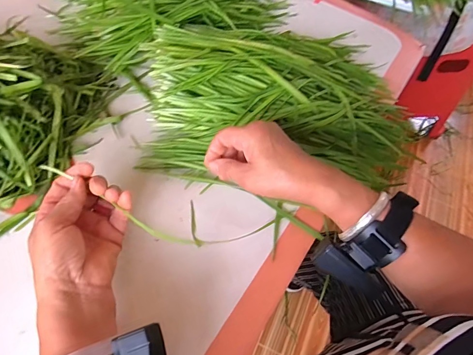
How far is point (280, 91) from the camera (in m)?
0.422
